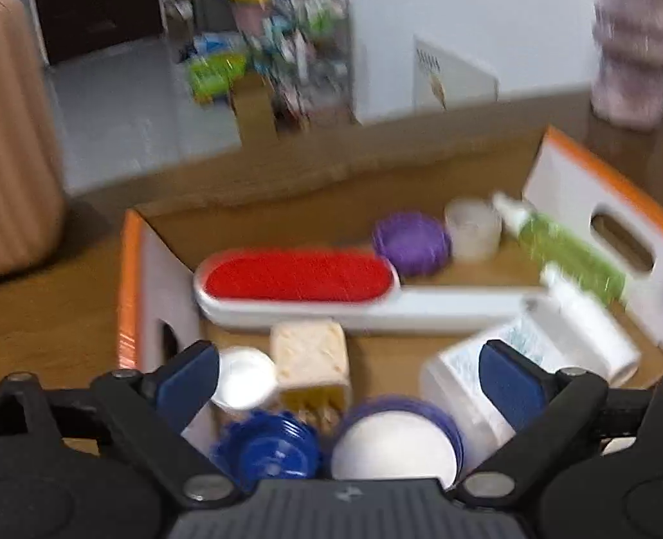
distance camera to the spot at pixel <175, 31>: 351.1 cm
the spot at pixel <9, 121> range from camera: 28.6 cm
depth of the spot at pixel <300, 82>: 195.7 cm
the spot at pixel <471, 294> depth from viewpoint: 29.8 cm
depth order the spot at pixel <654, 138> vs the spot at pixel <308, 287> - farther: the spot at pixel <654, 138>
